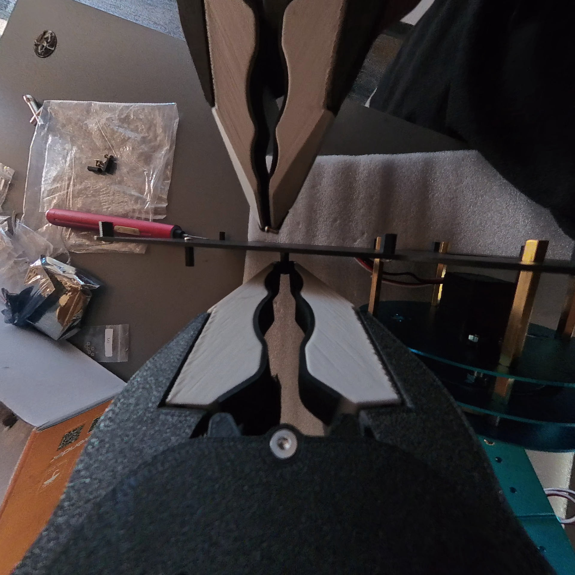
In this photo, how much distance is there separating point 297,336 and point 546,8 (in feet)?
0.942

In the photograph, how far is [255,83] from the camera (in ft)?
0.380

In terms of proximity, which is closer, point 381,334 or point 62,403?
point 381,334

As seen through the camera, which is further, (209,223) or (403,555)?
(209,223)

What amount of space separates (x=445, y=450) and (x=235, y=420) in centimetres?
5.4

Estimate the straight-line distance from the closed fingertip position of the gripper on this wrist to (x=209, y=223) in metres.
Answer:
0.142

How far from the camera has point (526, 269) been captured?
0.084m

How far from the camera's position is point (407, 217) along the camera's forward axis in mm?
216

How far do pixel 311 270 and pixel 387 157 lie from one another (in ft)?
0.409

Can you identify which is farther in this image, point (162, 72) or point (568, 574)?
point (162, 72)

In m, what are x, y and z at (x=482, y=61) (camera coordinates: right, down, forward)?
(0.151, -0.175, 0.187)

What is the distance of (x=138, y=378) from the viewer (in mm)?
69

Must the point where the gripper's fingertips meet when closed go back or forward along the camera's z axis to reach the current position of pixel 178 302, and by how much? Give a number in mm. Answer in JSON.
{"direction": "forward", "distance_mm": 106}

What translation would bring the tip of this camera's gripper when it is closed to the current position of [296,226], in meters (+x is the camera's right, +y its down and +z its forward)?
(0.009, -0.045, 0.083)

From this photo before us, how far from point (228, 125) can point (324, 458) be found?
0.140 m

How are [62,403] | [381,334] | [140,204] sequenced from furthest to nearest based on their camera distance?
[140,204], [62,403], [381,334]

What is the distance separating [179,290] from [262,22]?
22.1 centimetres

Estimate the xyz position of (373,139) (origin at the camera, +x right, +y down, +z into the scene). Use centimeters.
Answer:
(8.1, -14.0, 22.8)

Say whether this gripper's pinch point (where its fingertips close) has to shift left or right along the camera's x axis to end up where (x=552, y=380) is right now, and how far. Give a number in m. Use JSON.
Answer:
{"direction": "right", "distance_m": 0.095}

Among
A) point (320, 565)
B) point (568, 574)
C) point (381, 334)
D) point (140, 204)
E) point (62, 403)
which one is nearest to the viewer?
point (320, 565)

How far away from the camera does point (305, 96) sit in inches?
4.15

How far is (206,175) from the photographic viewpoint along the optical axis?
258mm

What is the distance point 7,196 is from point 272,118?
15.16 inches

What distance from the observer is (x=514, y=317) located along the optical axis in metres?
0.097

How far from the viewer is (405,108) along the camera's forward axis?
23.4 cm

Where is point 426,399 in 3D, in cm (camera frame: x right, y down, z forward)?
(3.7, 3.0, 6.4)

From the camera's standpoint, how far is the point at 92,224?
262 mm
